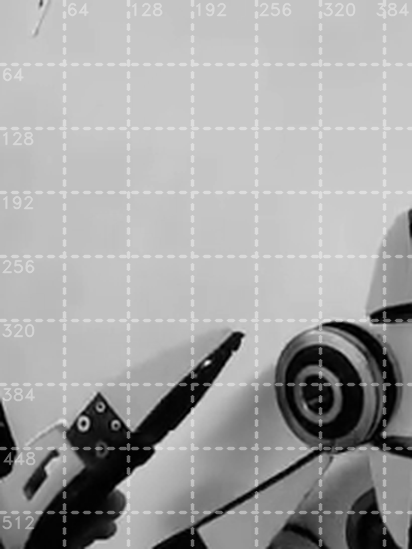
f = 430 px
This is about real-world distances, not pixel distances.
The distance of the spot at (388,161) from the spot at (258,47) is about 8 centimetres.
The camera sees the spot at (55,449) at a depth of 14 centimetres.
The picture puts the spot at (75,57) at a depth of 30 centimetres.
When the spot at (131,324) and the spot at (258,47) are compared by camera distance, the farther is the spot at (131,324).
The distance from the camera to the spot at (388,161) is 13 centimetres.
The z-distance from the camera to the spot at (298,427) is 14 centimetres.
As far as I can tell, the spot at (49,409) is 39 centimetres from the camera.
